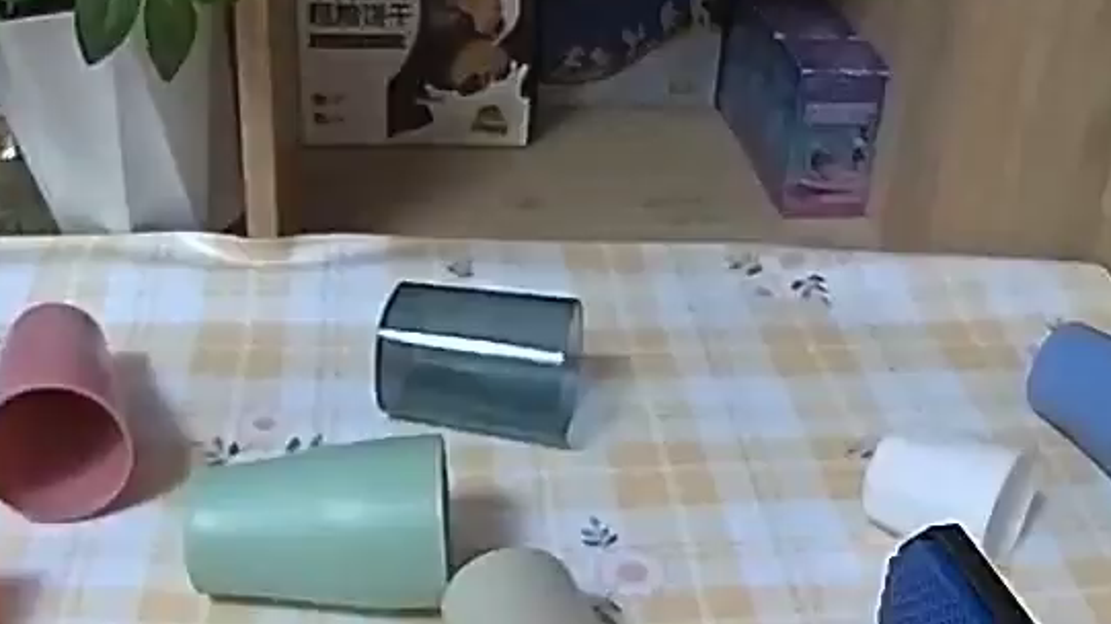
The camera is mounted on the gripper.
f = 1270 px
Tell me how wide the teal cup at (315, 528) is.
That'd be about 6.4cm.
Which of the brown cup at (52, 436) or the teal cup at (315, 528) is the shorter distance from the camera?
The teal cup is closest.
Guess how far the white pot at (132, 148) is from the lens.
About 74.8cm from the camera.
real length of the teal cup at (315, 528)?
I make the teal cup at (315, 528) about 10.5cm.
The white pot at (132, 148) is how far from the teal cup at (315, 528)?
Approximately 33.0cm.
